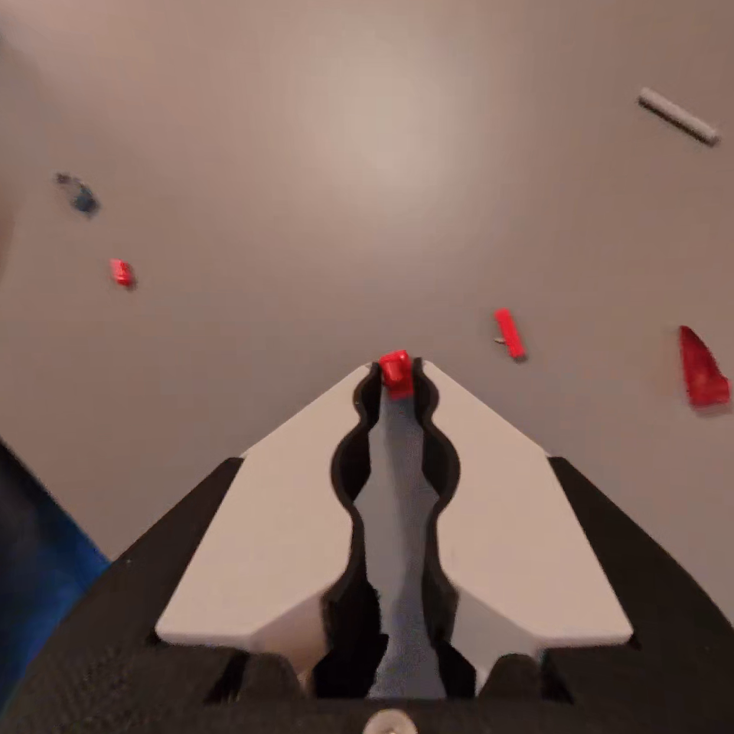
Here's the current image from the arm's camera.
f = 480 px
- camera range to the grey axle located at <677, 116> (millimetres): 135
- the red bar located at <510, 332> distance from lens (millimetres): 144
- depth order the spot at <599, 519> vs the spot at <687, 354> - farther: spot at <687, 354>
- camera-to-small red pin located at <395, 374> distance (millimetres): 153
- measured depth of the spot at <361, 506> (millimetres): 161
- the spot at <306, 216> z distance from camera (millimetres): 179
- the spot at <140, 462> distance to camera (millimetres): 198
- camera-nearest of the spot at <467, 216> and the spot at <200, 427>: spot at <467, 216>
